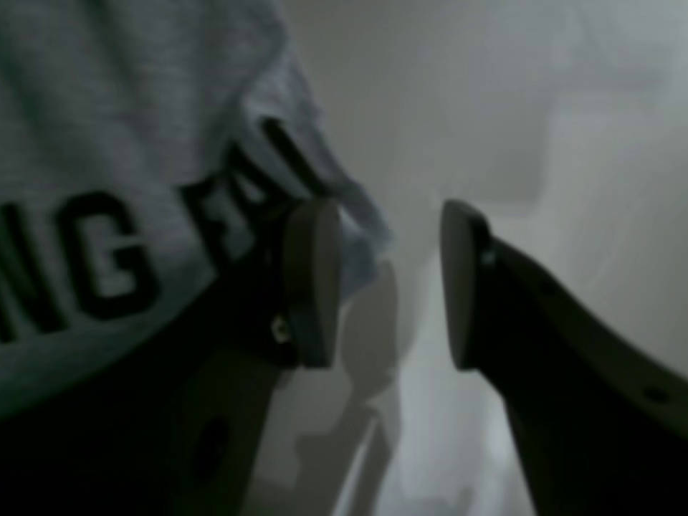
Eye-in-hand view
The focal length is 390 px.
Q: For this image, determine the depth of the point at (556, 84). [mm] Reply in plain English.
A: 130 mm.
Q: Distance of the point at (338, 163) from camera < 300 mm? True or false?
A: True.
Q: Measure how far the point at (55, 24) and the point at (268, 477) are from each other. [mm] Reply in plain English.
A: Close to 182 mm.
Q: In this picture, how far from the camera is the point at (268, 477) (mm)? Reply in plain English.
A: Close to 171 mm.
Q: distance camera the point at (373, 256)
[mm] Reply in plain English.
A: Close to 148 mm.
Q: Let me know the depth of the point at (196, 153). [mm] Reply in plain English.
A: It's 136 mm away.
